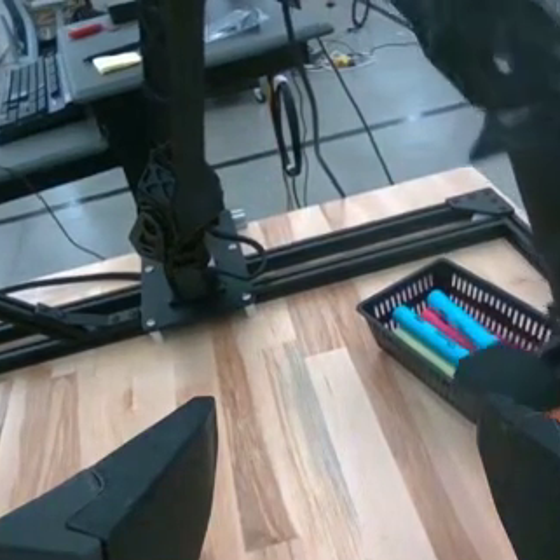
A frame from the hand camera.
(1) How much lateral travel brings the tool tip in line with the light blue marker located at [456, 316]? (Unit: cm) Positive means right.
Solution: 14.0
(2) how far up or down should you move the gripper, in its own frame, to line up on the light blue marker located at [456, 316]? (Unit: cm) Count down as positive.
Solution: 12.9
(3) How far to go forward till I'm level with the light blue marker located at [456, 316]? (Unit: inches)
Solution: 15.6
